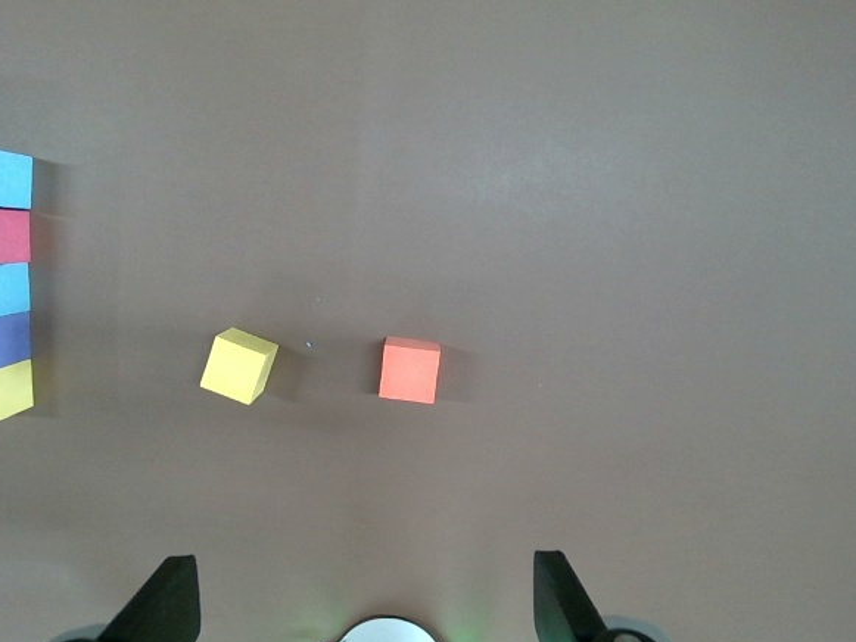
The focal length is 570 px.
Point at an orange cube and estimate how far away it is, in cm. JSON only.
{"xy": [411, 361], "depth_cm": 62.5}
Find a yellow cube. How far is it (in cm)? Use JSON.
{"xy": [242, 357], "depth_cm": 62.8}
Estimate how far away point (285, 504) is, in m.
0.729
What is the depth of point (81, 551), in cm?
75.5
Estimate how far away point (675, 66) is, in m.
0.606
